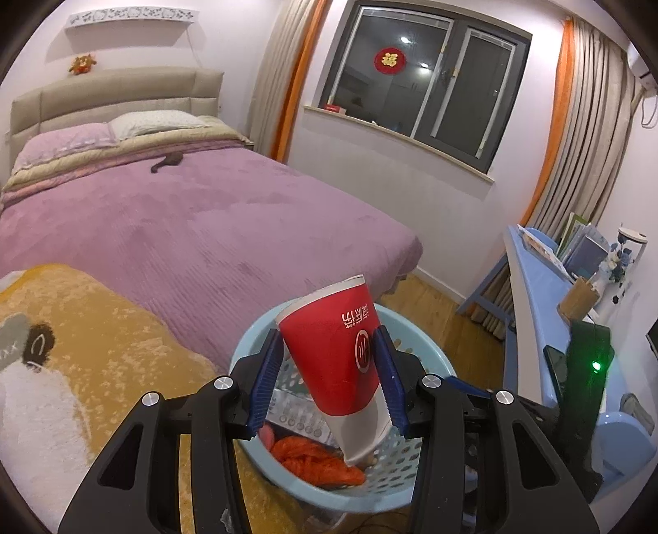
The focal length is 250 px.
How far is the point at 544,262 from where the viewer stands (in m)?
0.82

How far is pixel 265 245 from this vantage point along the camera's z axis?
697mm

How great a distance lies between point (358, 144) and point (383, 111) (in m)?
0.35

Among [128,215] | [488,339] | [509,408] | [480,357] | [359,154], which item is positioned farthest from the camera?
[359,154]

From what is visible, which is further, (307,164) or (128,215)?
(307,164)

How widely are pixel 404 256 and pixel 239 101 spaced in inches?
89.57

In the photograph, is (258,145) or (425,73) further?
(258,145)

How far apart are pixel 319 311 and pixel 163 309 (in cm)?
45.4

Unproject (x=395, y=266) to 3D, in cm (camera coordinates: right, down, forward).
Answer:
(26.1, -2.3, 98.3)

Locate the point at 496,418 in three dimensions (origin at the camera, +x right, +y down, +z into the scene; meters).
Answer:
(0.050, 0.044, 0.054)

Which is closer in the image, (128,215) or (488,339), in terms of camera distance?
(128,215)

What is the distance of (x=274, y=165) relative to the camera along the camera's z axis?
1405mm

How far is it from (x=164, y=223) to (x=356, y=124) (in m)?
1.65

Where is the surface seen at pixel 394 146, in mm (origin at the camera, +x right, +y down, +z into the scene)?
(477, -923, 1645)

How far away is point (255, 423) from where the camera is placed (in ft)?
0.22

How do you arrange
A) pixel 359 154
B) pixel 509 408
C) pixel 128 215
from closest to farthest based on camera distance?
pixel 509 408, pixel 128 215, pixel 359 154

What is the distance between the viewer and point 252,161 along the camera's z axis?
136.1cm

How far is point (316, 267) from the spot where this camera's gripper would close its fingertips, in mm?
557

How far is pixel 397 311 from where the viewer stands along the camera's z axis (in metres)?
1.49

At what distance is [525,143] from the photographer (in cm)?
110.1

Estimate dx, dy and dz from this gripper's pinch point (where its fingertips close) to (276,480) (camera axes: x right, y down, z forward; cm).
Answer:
(-4.0, 12.2, 0.9)

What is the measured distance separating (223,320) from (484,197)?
1.68 m

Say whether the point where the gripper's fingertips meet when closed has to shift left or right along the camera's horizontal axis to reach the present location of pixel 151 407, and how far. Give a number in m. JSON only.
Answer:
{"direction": "left", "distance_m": 0.056}

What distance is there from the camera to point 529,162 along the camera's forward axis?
1.13m

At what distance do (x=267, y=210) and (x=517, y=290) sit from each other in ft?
3.03

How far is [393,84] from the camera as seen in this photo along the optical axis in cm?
153.2

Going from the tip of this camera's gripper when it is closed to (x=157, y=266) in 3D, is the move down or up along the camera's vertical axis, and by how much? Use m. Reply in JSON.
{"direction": "up", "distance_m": 0.049}
